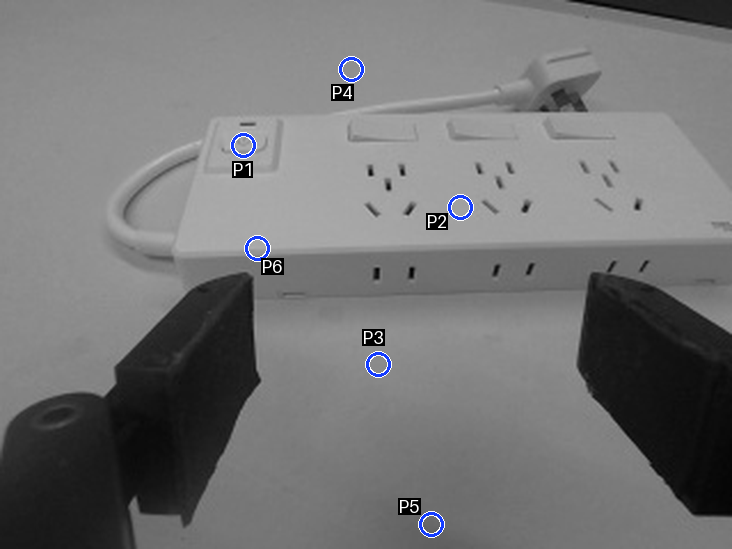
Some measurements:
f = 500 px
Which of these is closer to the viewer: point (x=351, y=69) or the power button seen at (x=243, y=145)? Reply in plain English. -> Of the two, point (x=351, y=69) and the power button seen at (x=243, y=145), the one nearest the camera is the power button seen at (x=243, y=145).
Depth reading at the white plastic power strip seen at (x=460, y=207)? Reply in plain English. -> Relative to the camera, the white plastic power strip seen at (x=460, y=207) sits at a depth of 18.0 centimeters.
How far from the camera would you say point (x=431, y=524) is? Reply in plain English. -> The photo places point (x=431, y=524) at a depth of 13.2 centimeters.
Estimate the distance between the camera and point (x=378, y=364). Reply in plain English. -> Point (x=378, y=364) has a depth from the camera of 16.4 centimeters.
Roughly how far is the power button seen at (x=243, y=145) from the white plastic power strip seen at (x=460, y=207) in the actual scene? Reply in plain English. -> In the real scene, the power button seen at (x=243, y=145) and the white plastic power strip seen at (x=460, y=207) are separated by 9.1 centimeters, point to point.
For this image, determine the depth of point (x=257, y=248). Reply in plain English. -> From the viewpoint of this photo, point (x=257, y=248) is 16.7 centimeters away.
